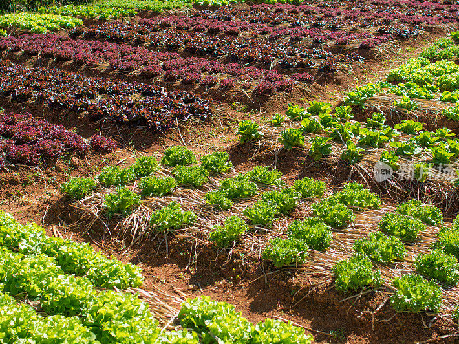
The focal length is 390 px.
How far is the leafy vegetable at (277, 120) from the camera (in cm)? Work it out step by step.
Edge pixels: (270, 120), (284, 120)
True span ≈ 28.3 cm
Span in pixels = 284 - 270 = 14 px
Depth = focal length * true span / span in pixels = 390 * 28.3 / 14 = 788.4 cm
